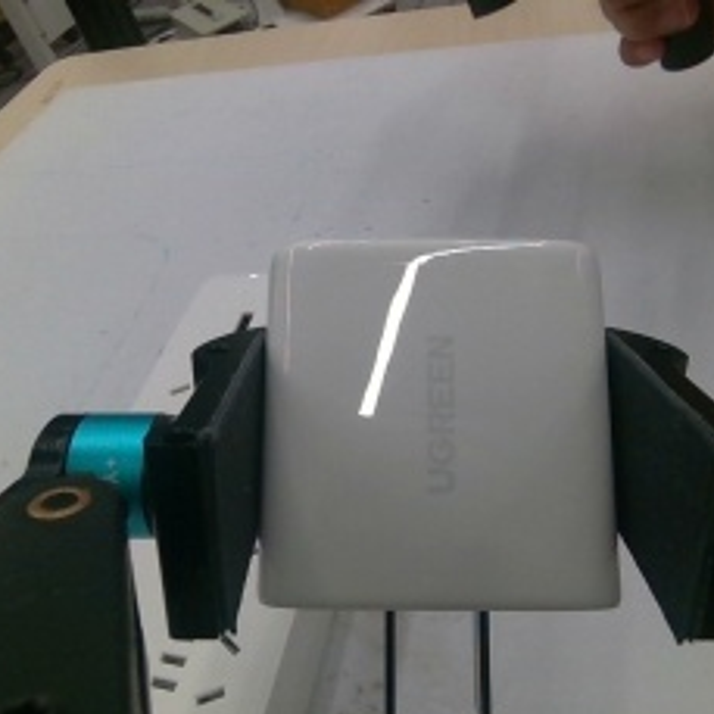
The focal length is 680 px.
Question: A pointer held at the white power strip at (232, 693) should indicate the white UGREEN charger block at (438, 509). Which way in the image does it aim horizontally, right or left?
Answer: Right.

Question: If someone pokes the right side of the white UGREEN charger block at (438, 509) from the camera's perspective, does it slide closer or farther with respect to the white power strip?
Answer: Closer.

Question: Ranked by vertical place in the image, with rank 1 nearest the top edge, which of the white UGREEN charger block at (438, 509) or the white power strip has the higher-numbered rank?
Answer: The white power strip.

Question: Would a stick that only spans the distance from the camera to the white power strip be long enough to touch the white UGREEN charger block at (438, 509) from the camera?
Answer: Yes.

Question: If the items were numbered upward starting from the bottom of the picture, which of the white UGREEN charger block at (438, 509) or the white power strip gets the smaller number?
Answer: The white power strip.

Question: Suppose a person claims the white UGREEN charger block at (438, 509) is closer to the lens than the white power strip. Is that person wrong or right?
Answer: Right.

